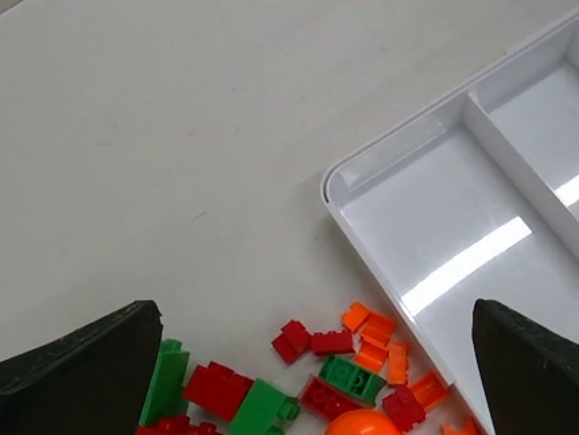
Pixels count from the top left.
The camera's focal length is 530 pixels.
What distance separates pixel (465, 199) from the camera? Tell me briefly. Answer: The distance between the lens and pixel (465, 199) is 0.313m.
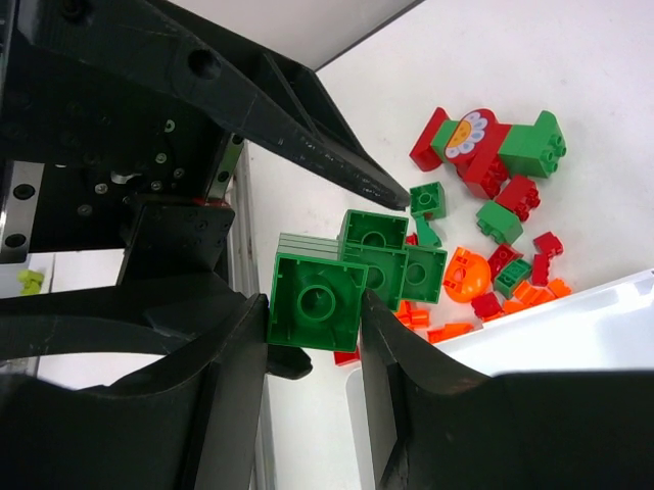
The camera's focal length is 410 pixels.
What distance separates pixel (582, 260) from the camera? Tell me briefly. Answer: The distance between the lens and pixel (582, 260) is 0.329m.
